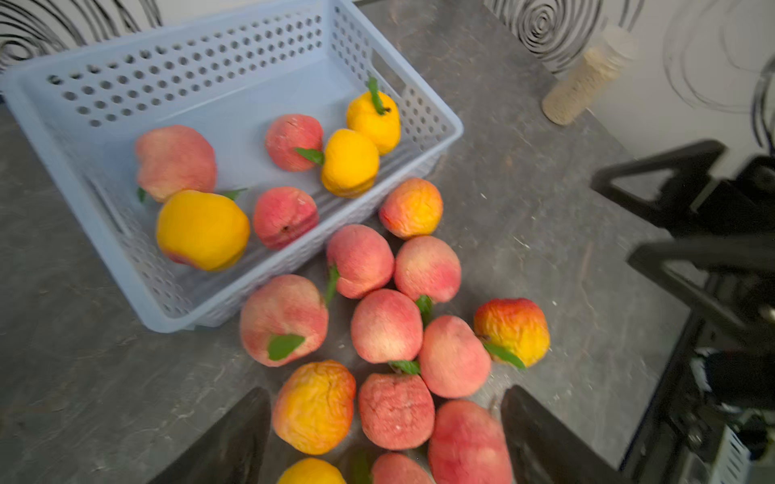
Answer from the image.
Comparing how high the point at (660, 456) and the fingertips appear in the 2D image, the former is lower.
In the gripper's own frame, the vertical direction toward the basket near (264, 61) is up.
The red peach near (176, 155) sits 27.5 centimeters from the gripper's fingertips.
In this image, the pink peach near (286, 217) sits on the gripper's left.
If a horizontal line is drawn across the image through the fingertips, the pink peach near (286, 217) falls above it.
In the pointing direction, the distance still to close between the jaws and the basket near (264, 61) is 35.7 centimeters.
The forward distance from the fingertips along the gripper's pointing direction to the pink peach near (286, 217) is 18.1 centimeters.
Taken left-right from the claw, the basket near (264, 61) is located 15.7 centimeters to the left.
